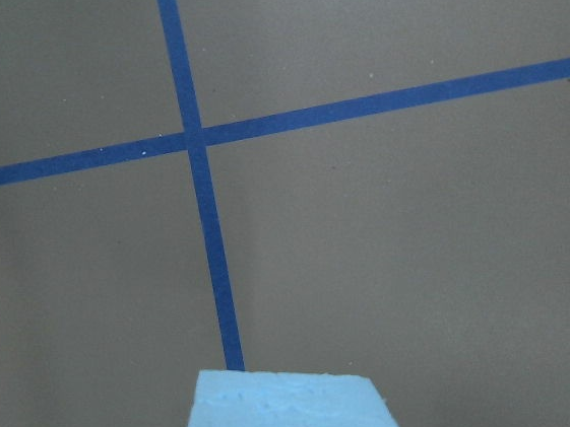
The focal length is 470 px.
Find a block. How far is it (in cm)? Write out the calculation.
Pixel: (252, 418)
Edge pixels: (190, 417), (391, 417)
Apparent span = 391 − 190 = 201 px
Physical span ≈ 4.8 cm
Depth = focal length × physical span / apparent span = 470 × 4.8 / 201 = 11.2 cm
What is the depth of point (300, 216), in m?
0.253
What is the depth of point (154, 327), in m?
0.260
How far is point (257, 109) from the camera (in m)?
0.251
